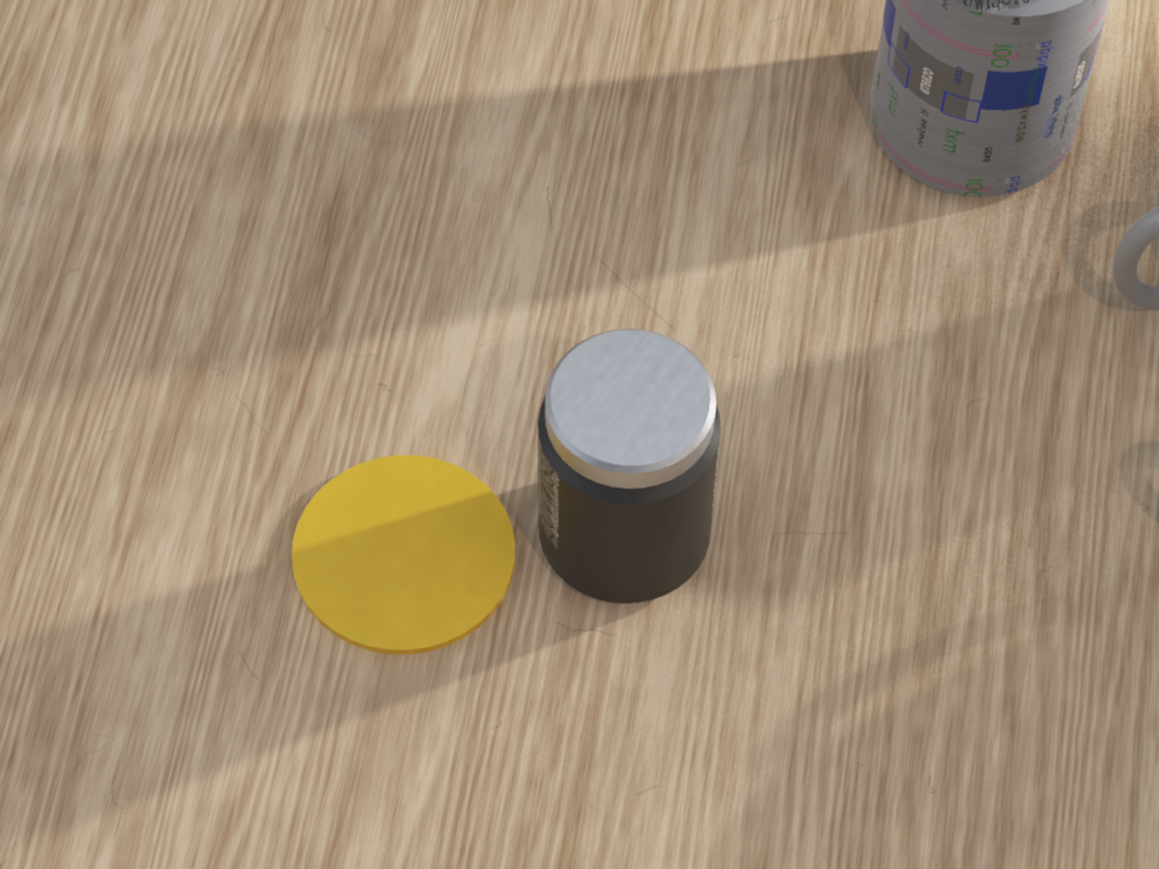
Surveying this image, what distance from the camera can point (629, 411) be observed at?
107.6cm

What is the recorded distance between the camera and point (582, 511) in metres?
1.092

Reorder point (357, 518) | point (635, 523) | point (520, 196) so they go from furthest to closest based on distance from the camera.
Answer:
point (520, 196) > point (357, 518) > point (635, 523)

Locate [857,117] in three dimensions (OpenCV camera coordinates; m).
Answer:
(0.121, -0.138, 1.277)

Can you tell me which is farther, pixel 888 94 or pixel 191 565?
pixel 888 94

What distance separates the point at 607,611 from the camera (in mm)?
1149

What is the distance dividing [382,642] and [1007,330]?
0.968ft

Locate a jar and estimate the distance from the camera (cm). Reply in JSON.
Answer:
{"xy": [627, 465], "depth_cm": 106.4}

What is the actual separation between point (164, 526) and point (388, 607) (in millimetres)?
98

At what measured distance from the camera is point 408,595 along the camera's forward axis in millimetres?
1148

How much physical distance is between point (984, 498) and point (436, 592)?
22.4 cm

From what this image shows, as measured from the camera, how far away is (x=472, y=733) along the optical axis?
1122mm

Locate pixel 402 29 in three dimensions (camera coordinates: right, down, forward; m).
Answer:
(-0.079, -0.180, 1.300)

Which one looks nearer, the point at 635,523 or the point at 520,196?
the point at 635,523

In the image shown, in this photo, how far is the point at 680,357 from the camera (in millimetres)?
1088

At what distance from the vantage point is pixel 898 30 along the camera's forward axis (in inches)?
47.10

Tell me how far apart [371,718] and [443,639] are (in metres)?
0.042

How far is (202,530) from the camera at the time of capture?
3.828 feet
